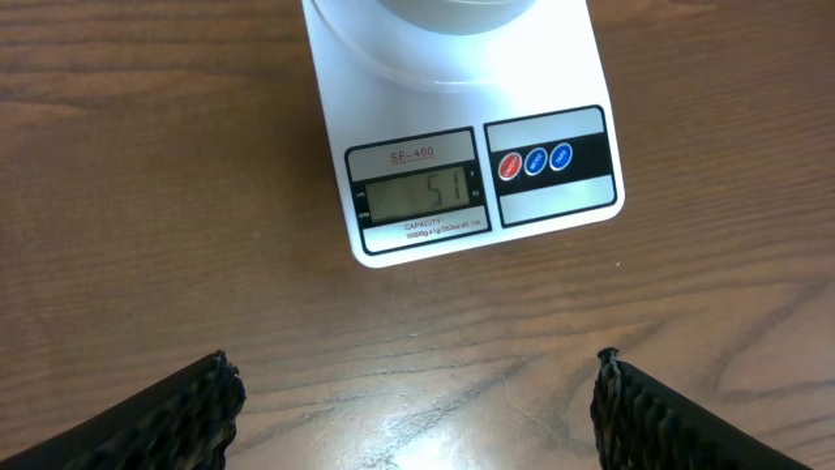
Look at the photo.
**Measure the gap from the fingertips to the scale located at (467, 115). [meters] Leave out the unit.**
0.158

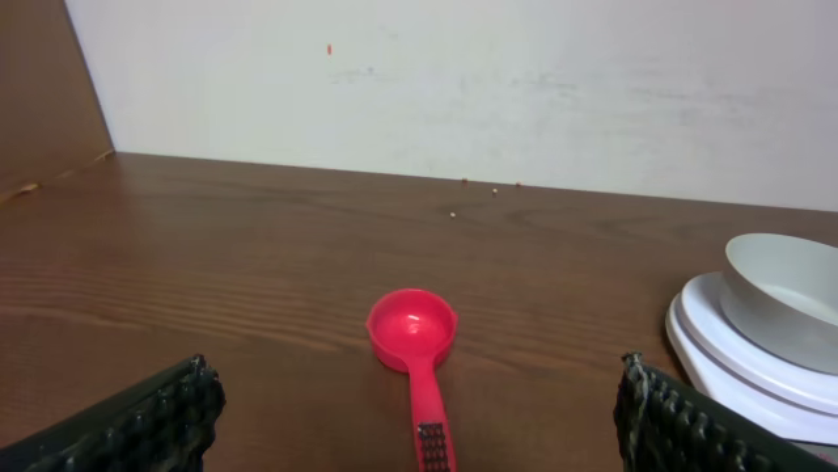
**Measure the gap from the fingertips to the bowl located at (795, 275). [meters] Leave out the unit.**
0.388

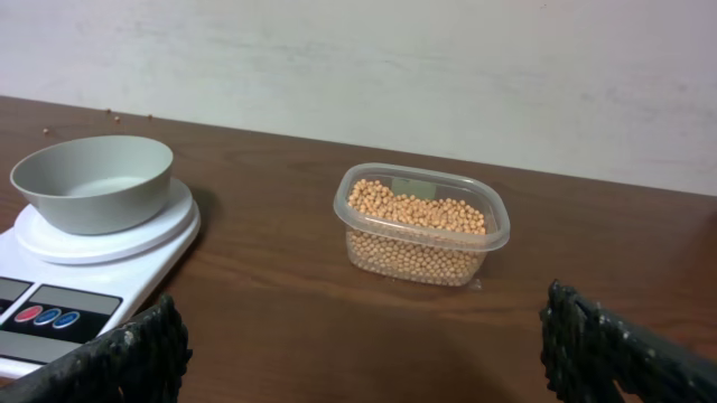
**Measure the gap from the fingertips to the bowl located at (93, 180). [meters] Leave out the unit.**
0.376

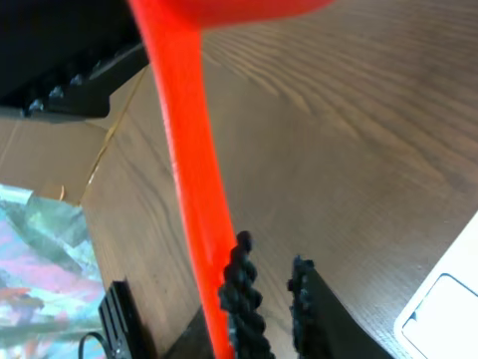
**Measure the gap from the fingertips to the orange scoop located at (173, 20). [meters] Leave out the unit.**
0.075

